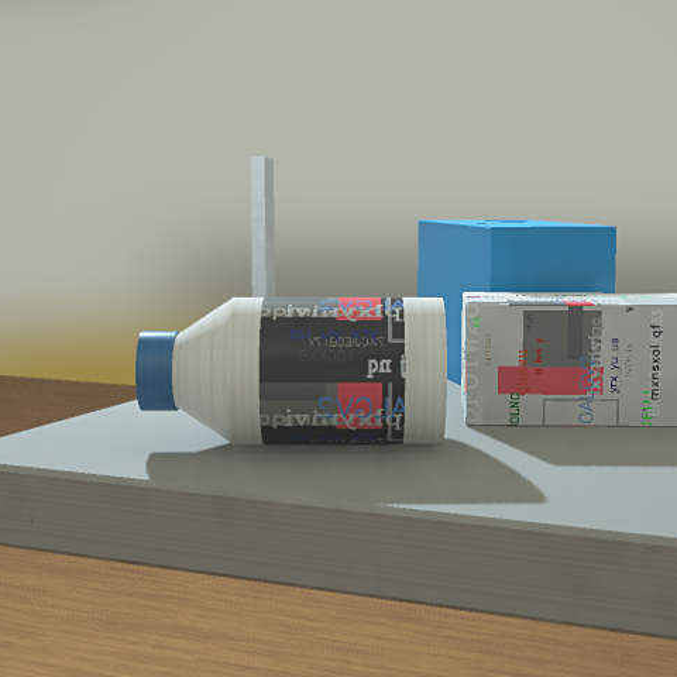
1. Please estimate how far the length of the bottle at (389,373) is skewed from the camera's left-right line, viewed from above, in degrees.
1
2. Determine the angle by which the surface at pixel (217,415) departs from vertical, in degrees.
26
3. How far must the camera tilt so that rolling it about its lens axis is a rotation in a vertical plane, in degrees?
7
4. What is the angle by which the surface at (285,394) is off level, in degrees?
81
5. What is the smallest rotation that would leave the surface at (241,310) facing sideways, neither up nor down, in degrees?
62
